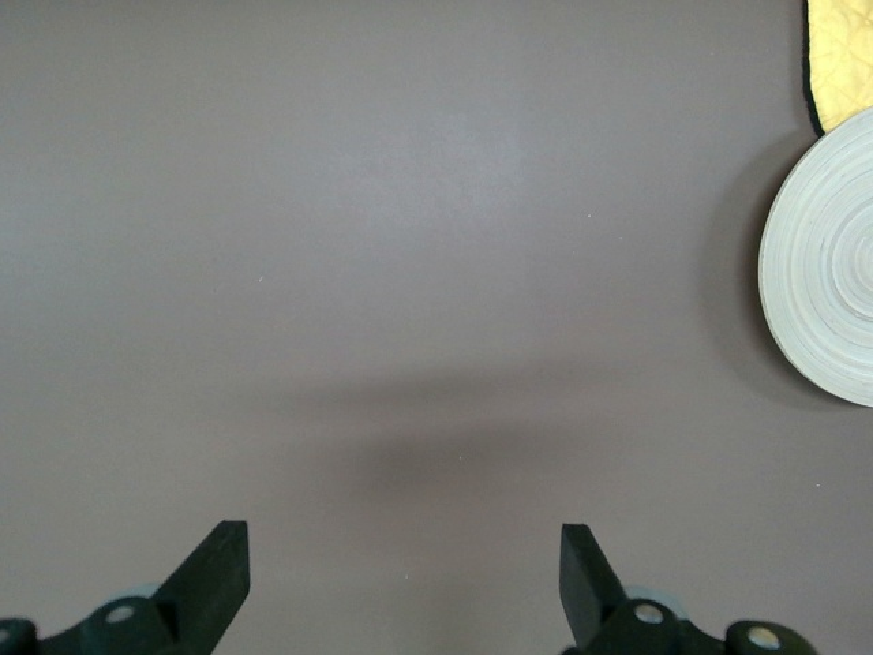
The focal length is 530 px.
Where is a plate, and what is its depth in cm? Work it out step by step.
Position in the image: (816, 242)
Edges: (815, 143), (815, 384)
Size in pixels = 384 − 143 = 241 px
Real size ≈ 23.3 cm
Distance = focal length × real size / size in pixels = 530 × 23.3 / 241 = 51.2 cm
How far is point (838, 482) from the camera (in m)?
0.568
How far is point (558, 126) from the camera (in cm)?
52.0
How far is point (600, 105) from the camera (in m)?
0.518
